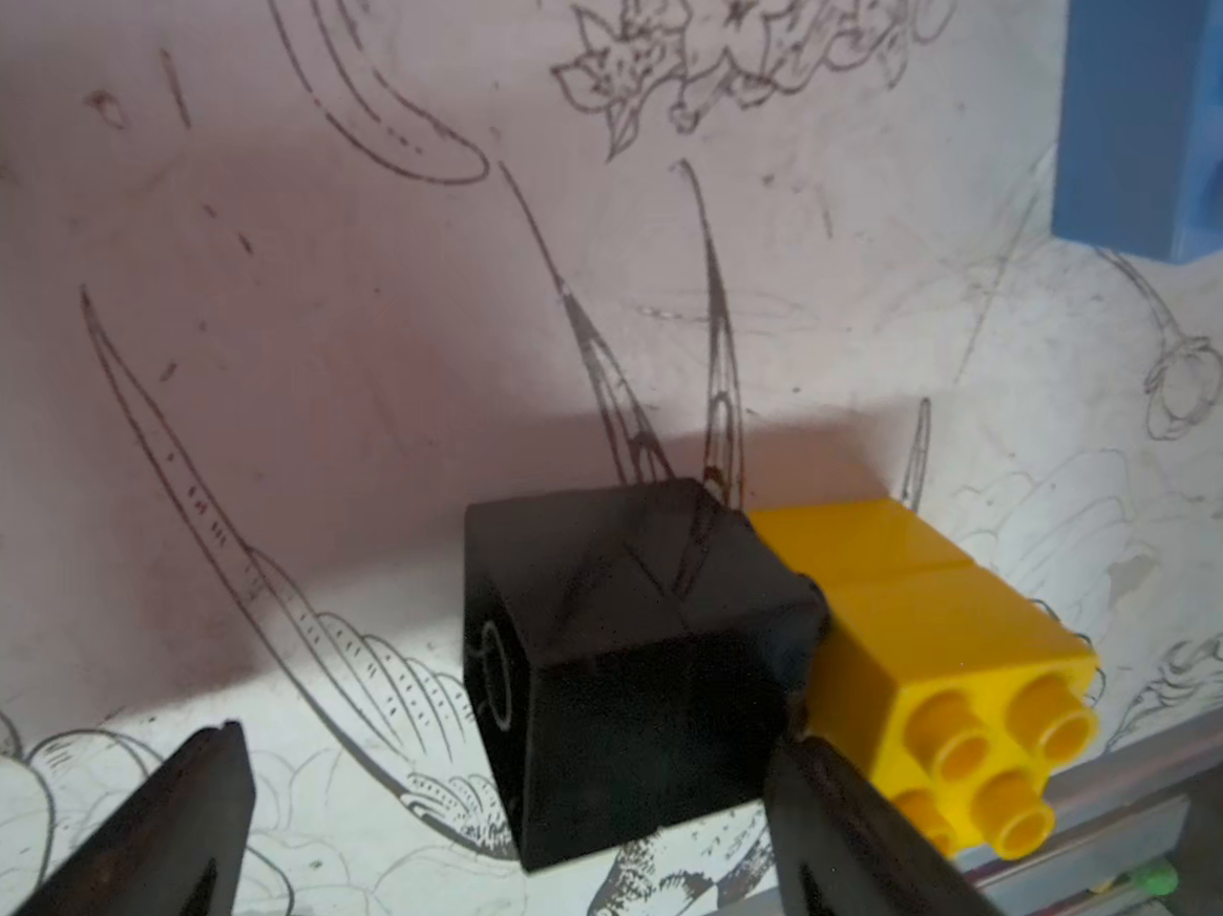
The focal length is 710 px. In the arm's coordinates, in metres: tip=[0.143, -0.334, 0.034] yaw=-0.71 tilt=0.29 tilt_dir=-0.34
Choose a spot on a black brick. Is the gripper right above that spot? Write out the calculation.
Black brick: at (616, 673)
Spot straight below the gripper: (515, 775)
Offset right in the image ~ 0.010 m
Offset up in the image ~ 0.022 m
Image right, in the arm's axes = (cos(yaw), sin(yaw)) = (cos(-0.71), sin(-0.71)) = (0.758, -0.652)
Image up, in the arm's axes = (-sin(yaw), cos(yaw)) = (0.652, 0.758)
Move = offset right * image right + offset up * image up = 0.010 * (0.758, -0.652) + 0.022 * (0.652, 0.758) = (0.022, 0.010) m
New position = tip + move = (0.143, -0.334) + (0.022, 0.010) = (0.165, -0.324) m
Distance to move = sqrt(0.022**2 + 0.010**2) = 0.024 m
Lined up (within 0.02 m)? 0.024 >= 0.02, so no
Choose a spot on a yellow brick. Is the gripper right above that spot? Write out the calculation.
Yellow brick: at (945, 662)
Spot straight below the gripper: (515, 775)
Offset right in the image ~ 0.054 m
Offset up in the image ~ 0.016 m
Image right, in the arm's axes = (cos(yaw), sin(yaw)) = (cos(-0.71), sin(-0.71)) = (0.758, -0.652)
Image up, in the arm's axes = (-sin(yaw), cos(yaw)) = (0.652, 0.758)
Move = offset right * image right + offset up * image up = 0.054 * (0.758, -0.652) + 0.016 * (0.652, 0.758) = (0.051, -0.023) m
New position = tip + move = (0.143, -0.334) + (0.051, -0.023) = (0.194, -0.357) m
Distance to move = sqrt(0.051**2 + (-0.023)**2) = 0.056 m
Lined up (within 0.02 m)? 0.056 >= 0.02, so no
